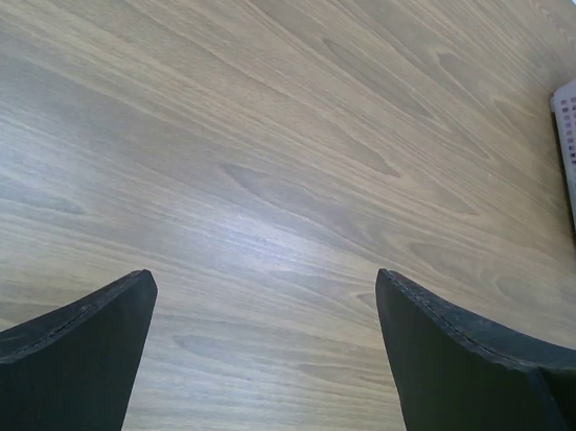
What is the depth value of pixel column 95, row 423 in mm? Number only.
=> 102
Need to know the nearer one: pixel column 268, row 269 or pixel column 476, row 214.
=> pixel column 268, row 269
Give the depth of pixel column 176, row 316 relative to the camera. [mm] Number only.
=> 295
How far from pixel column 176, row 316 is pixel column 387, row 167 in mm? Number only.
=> 246
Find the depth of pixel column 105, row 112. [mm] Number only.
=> 277
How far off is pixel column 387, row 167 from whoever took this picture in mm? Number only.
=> 410
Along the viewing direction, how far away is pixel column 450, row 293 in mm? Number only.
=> 453
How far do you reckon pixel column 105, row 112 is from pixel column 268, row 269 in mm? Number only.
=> 168
